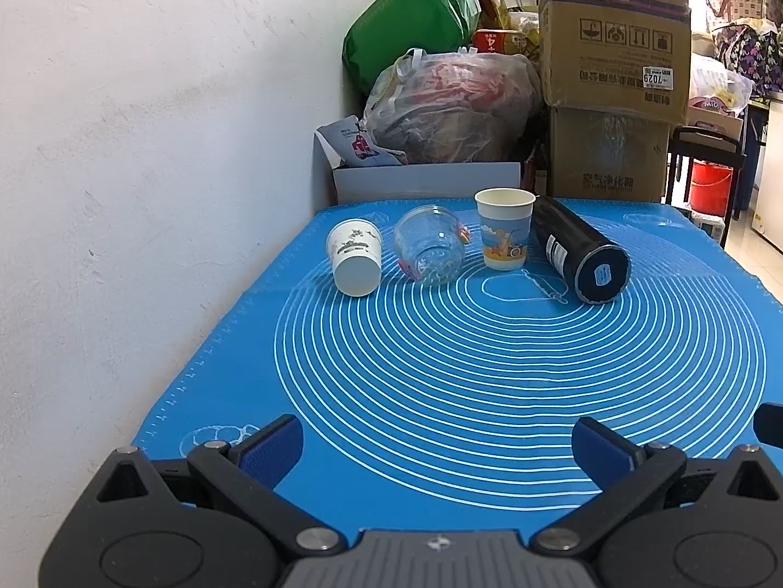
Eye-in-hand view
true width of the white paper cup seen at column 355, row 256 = 5.9 cm.
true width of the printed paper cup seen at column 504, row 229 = 5.6 cm.
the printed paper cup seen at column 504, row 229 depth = 44.3 cm.
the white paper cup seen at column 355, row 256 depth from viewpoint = 41.1 cm.
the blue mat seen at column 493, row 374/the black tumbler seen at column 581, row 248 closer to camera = The blue mat.
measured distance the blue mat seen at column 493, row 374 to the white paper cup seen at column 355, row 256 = 19.0 cm.
